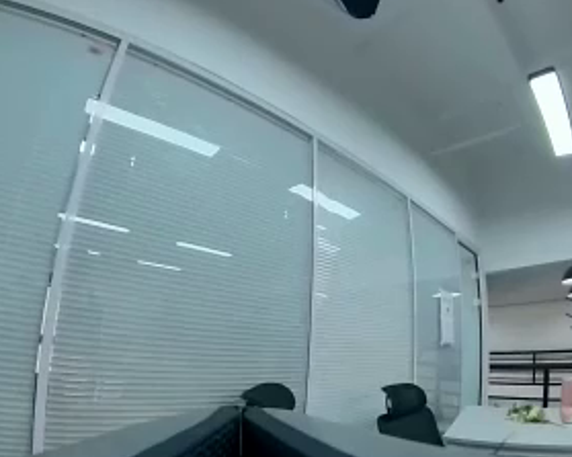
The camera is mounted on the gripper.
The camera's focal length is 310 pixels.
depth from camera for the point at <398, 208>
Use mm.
2288
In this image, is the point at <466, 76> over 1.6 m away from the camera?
Yep.
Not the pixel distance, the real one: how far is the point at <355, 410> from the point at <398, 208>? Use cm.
143.9
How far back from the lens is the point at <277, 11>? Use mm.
1888
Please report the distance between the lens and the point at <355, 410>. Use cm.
153.4
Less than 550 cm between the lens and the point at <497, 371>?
Yep.
